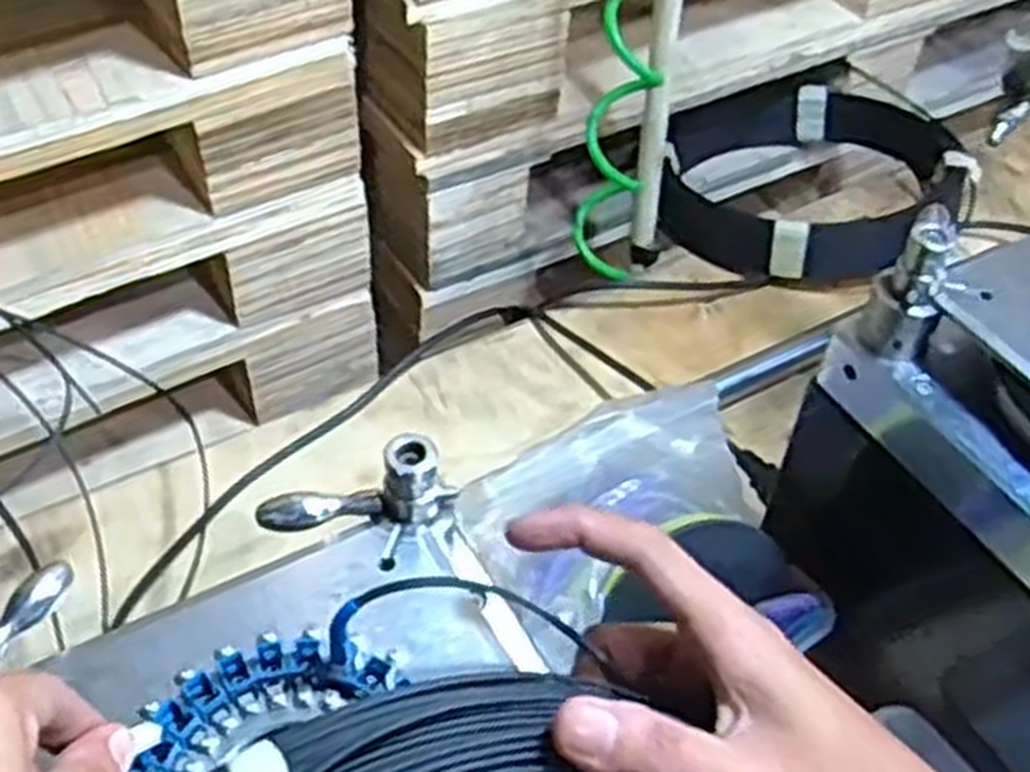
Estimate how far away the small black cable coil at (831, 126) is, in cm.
98.2
